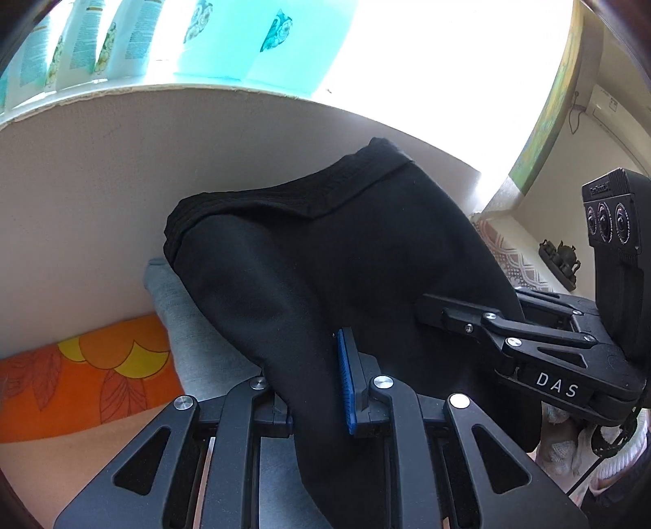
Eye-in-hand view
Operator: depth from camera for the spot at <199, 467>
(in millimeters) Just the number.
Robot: 52
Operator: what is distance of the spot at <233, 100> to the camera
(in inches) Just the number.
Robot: 5.8
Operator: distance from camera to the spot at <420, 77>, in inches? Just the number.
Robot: 11.0
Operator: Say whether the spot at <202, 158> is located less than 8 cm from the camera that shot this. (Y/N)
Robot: N
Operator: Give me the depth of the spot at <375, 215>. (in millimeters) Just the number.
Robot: 158
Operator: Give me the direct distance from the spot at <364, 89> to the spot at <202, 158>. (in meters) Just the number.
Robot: 0.236
